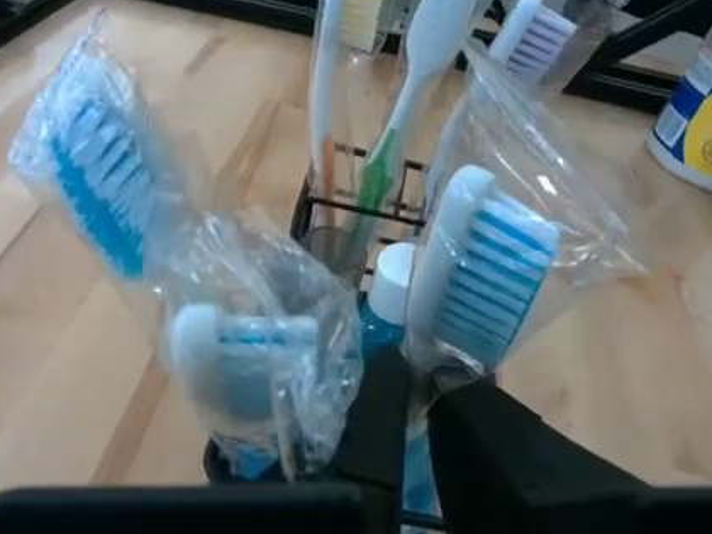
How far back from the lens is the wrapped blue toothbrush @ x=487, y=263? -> 93 mm
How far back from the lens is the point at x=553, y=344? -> 369 mm
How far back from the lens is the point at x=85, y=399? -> 286 mm
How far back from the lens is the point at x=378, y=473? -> 60 mm
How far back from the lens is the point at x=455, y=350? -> 101 mm
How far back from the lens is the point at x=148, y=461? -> 269 mm
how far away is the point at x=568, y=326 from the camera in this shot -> 387 mm
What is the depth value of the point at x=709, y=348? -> 392 mm
